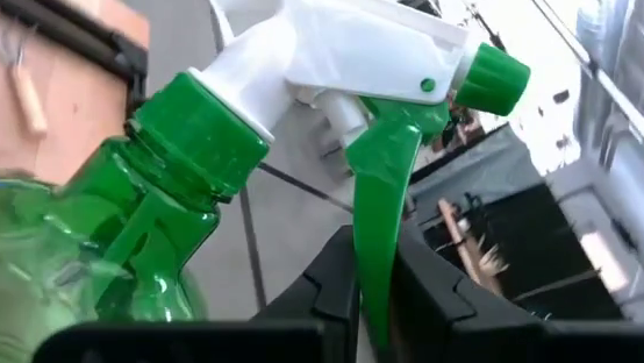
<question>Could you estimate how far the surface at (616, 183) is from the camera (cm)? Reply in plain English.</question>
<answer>It's about 306 cm away.</answer>
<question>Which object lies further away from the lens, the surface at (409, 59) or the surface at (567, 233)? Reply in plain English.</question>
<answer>It would be the surface at (567, 233).</answer>
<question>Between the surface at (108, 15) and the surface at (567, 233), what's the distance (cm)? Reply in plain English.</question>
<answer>I get 303 cm.</answer>
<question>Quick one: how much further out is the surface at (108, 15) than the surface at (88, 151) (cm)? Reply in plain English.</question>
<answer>It's 15 cm deeper.</answer>
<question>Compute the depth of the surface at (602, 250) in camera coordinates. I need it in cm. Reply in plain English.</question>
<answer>Looks like 284 cm.</answer>
